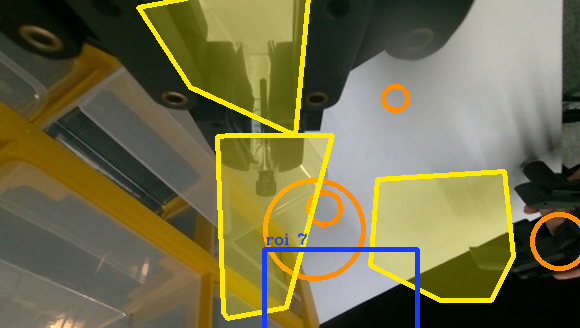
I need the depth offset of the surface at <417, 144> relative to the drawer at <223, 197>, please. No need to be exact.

9 centimeters

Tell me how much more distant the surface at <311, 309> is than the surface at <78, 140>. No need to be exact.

5 centimeters

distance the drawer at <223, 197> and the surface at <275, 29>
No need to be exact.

13 centimeters

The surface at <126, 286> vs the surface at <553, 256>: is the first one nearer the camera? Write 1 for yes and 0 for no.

1

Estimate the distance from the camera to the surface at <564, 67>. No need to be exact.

109 centimeters

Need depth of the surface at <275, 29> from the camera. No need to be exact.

23 centimeters

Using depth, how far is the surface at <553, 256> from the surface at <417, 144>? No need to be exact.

17 centimeters

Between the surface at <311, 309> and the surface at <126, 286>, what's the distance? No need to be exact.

18 centimeters

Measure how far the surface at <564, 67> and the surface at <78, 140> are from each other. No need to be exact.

149 centimeters

